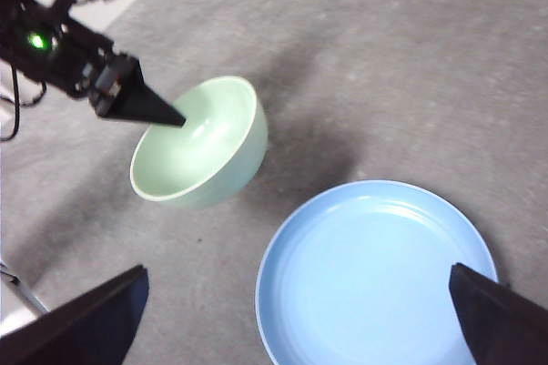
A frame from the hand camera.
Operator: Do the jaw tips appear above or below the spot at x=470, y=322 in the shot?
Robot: above
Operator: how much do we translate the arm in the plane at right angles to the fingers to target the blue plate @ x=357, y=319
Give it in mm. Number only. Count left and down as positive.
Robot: (-50, 167)
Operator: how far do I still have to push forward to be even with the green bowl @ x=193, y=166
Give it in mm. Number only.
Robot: 284
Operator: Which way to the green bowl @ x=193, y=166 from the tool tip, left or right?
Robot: left
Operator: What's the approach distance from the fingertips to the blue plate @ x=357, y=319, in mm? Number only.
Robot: 181
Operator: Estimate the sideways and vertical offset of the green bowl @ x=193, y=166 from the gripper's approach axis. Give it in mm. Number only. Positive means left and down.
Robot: (105, 64)
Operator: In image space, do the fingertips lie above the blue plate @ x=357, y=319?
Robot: yes
